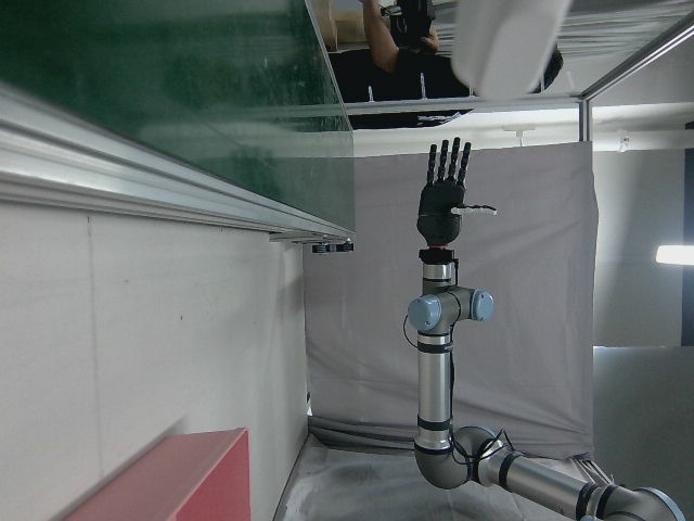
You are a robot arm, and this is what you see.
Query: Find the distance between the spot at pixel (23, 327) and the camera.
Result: Looks like 40.2 cm.
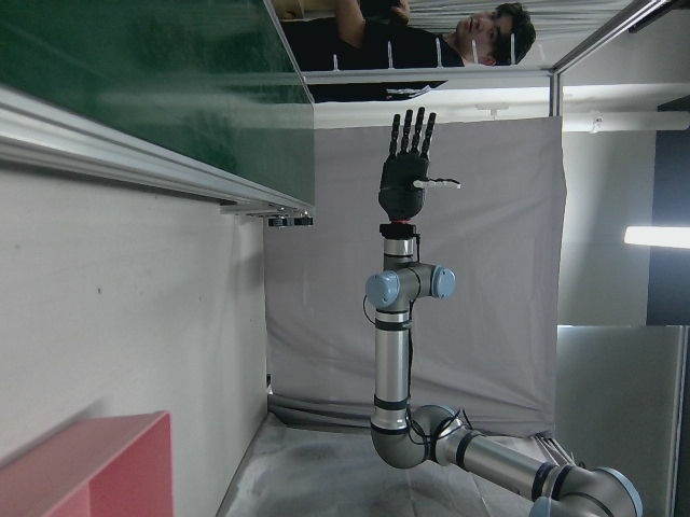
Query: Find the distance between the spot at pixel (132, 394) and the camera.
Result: Looks like 71.5 cm.
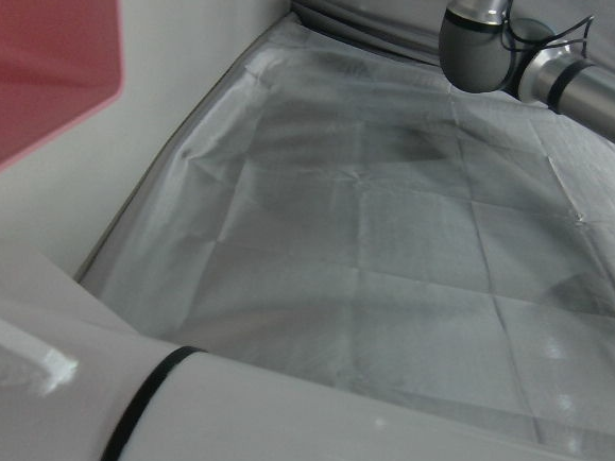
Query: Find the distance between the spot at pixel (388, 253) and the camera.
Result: Looks like 68.0 cm.
